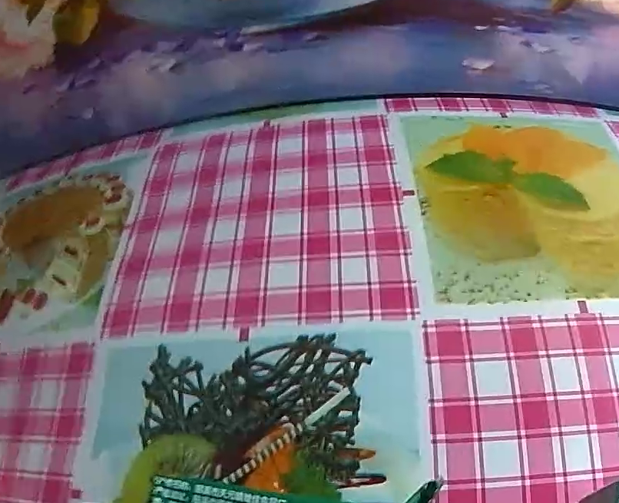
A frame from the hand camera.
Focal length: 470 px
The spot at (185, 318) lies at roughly 17 centimeters from the camera.
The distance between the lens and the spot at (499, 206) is 19 centimeters.
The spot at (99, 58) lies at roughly 24 centimeters from the camera.
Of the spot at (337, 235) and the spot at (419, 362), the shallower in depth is the spot at (419, 362).
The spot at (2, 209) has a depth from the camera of 26 centimeters.
